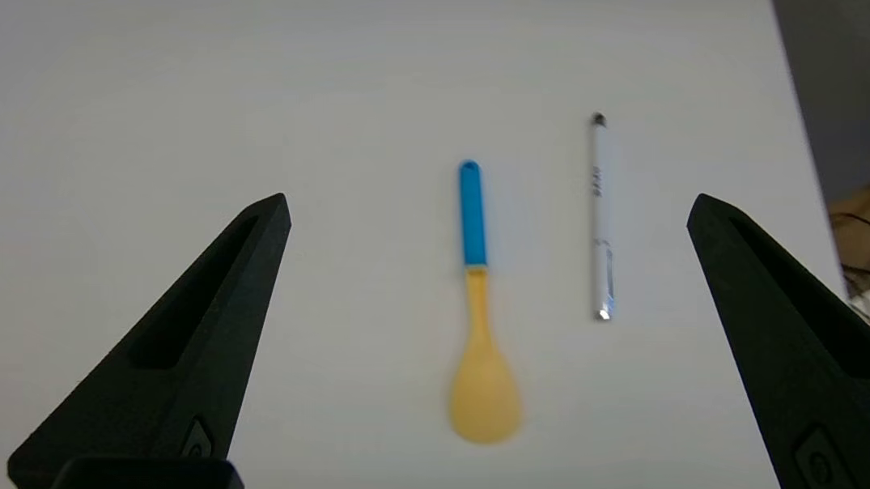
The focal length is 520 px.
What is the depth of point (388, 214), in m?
0.402
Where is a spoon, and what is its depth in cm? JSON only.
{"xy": [476, 303], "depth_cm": 36.8}
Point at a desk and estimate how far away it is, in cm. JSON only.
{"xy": [163, 61], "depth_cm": 46.7}
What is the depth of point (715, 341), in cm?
35.2
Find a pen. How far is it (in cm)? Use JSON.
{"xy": [599, 218], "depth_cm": 38.5}
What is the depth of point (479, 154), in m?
0.412
